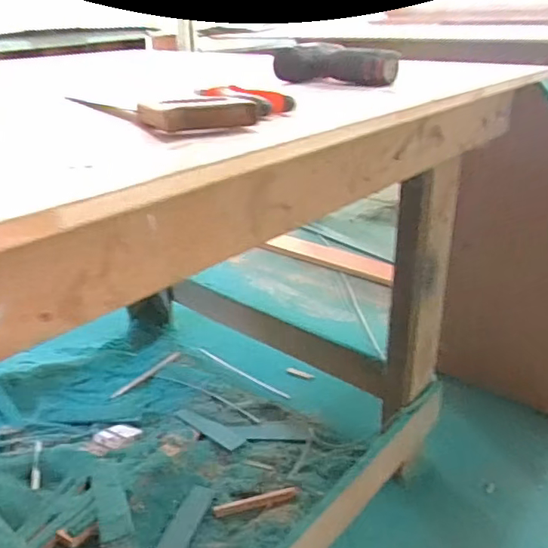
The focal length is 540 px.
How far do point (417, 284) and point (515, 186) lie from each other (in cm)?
44.9

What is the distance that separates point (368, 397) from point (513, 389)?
1.503ft

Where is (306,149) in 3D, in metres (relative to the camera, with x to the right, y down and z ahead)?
(0.028, -0.110, 0.475)

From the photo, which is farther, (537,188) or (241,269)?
(241,269)

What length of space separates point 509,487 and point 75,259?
3.516 ft

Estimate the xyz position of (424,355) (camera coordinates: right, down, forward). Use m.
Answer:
(0.292, 0.159, 1.046)

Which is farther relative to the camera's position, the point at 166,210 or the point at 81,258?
the point at 166,210

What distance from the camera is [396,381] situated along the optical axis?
1081mm

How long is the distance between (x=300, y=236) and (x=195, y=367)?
3.499ft

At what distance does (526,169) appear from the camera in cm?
117.8

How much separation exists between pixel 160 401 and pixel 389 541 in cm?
63.4

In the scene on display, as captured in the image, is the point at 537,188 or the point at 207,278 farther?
the point at 207,278

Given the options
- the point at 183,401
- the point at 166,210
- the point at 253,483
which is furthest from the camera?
the point at 183,401

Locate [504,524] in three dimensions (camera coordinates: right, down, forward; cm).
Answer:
(45.5, 49.4, 106.6)

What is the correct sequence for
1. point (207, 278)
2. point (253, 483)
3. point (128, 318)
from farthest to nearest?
point (207, 278) → point (128, 318) → point (253, 483)

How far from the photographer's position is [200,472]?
1.168 meters

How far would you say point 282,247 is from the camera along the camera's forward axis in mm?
2325

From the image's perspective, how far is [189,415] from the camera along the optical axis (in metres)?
1.305

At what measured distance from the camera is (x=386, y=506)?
107.0 centimetres

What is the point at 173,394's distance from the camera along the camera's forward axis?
138.2cm

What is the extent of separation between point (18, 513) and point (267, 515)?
469mm

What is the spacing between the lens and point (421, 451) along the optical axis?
3.787 ft

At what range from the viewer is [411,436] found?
114.0cm
